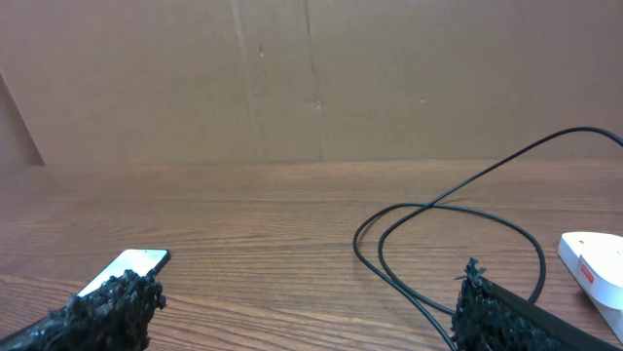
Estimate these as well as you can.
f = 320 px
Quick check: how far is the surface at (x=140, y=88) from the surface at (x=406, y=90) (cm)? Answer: I'd say 57.4 cm.
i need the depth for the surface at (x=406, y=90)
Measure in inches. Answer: Close to 22.2 in.
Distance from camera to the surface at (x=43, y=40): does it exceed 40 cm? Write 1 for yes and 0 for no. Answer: 1
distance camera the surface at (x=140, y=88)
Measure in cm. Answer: 70.8 cm from the camera.
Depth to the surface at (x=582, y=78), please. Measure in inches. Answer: 19.3 in.
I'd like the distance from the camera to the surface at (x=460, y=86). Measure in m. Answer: Roughly 0.539 m from the viewpoint.
